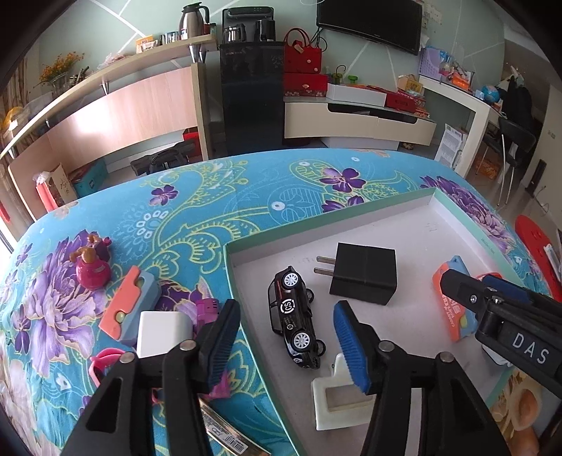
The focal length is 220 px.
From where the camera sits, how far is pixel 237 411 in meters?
0.115

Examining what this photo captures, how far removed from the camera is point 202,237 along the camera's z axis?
8.41 inches

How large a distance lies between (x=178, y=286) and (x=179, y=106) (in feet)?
4.144

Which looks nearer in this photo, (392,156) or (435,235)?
(435,235)

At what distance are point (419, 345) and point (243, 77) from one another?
1.187 meters

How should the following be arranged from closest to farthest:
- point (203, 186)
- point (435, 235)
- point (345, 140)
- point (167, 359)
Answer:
point (167, 359)
point (435, 235)
point (203, 186)
point (345, 140)

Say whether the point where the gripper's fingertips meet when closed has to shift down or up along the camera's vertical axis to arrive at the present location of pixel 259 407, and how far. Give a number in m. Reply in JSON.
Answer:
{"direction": "down", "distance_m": 0.075}

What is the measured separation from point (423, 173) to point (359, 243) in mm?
244

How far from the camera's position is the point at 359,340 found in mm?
79

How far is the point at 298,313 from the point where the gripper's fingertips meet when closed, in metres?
0.011

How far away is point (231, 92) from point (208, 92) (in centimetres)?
29.2

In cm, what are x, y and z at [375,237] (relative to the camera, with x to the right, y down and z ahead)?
(9.7, -1.1, 21.8)

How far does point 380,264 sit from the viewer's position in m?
0.159

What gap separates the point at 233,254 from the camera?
180 millimetres

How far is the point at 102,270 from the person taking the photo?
159 mm

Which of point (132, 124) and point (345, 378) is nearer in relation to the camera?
point (345, 378)

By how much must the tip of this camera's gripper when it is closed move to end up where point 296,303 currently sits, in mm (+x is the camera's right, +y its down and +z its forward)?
(8, 1, 5)

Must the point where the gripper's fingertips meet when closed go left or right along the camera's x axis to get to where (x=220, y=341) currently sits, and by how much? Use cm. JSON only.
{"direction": "left", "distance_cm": 2.6}

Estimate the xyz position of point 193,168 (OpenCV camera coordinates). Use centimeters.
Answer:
(-14.2, -12.3, 29.5)

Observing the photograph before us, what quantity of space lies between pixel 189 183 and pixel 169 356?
257 mm

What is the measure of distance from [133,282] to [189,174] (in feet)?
0.614

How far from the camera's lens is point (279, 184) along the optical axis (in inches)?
10.63

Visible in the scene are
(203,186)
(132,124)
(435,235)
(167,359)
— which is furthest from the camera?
(132,124)

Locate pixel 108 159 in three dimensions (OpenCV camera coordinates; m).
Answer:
(-1.335, -0.665, 1.121)

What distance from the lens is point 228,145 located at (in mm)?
1081

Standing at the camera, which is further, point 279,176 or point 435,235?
point 279,176

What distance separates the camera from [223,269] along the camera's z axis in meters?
0.194
